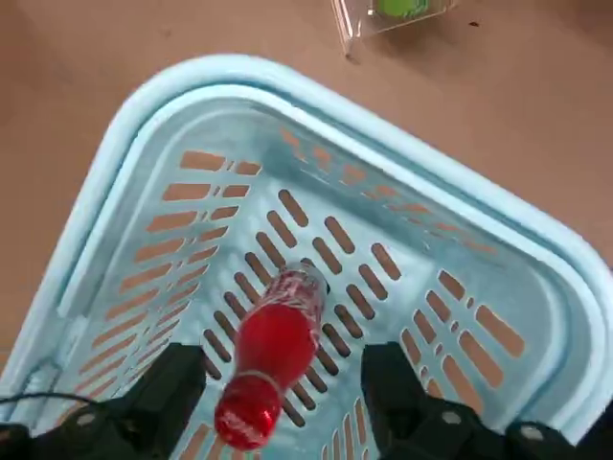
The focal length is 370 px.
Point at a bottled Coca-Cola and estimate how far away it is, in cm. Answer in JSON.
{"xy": [273, 350], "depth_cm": 20.1}
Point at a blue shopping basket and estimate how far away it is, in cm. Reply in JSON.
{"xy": [116, 144], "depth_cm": 15.1}
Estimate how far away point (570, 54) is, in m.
0.290
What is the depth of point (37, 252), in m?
0.363
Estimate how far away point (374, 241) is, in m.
0.328
